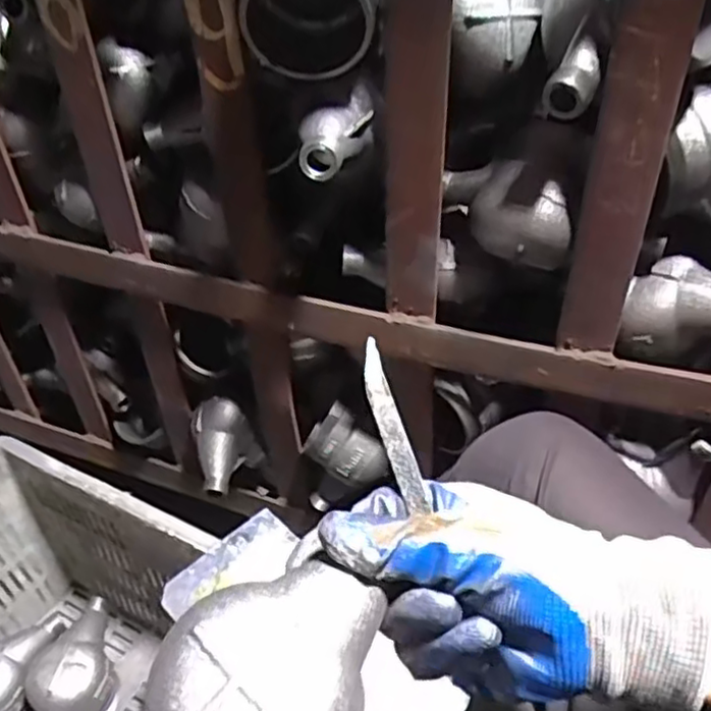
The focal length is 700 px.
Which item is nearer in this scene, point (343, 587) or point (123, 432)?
point (343, 587)

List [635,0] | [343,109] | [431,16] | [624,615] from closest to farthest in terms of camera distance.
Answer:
[624,615]
[635,0]
[431,16]
[343,109]

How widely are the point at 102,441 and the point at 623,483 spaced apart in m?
0.629

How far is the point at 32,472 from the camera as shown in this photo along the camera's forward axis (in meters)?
0.715

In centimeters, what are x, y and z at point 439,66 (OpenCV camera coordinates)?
(5.1, -17.4, 42.2)

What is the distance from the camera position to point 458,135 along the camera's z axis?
0.509 meters

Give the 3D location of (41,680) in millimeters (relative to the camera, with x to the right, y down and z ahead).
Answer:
(-313, 324, 700)

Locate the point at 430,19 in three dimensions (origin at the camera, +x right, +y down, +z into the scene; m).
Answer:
(0.043, -0.193, 0.403)

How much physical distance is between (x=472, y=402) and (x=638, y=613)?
0.340m

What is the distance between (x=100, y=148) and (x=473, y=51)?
0.305m

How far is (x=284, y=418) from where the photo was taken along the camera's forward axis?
69.2 cm

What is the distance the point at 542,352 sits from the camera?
0.516 meters

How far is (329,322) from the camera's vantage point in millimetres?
569

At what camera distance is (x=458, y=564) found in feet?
0.889

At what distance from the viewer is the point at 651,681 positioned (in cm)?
26.9

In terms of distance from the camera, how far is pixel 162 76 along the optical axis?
53.4 cm

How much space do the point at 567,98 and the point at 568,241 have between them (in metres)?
0.101

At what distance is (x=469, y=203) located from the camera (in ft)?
1.589

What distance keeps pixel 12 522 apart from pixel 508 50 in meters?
0.675

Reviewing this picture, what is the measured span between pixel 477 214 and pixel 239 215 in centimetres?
19.4

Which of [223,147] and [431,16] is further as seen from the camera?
[223,147]

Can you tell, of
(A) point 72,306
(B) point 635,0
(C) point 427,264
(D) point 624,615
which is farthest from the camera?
(A) point 72,306

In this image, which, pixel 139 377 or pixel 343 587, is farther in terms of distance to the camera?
pixel 139 377
